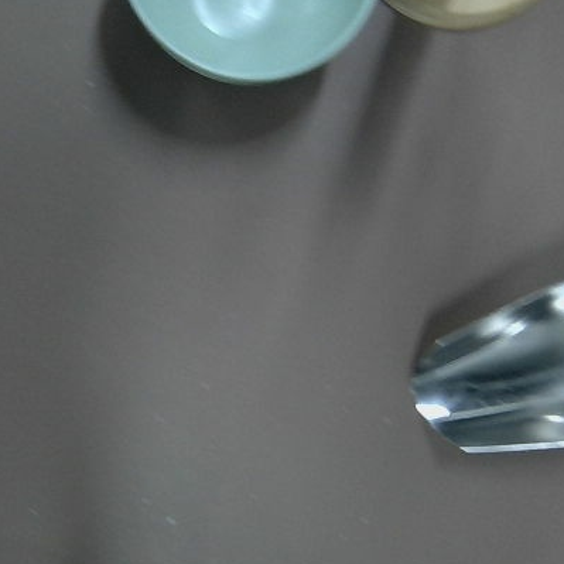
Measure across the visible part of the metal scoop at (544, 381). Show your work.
True size ≈ 9.2 cm
Endpoints: (538, 291), (549, 447)
Size in the image = √((549 - 538)² + (447 - 291)²) = 156 px
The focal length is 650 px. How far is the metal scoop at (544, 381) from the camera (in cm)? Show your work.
Distance = focal length · true size / size in the image = 650 · 9.2 / 156 = 38.3 cm
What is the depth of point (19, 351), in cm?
37.4
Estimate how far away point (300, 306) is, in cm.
39.0
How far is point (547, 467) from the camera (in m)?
0.409
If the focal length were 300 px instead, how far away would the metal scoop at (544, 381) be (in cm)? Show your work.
Distance = focal length · true size / size in the image = 300 · 9.2 / 156 = 17.7 cm
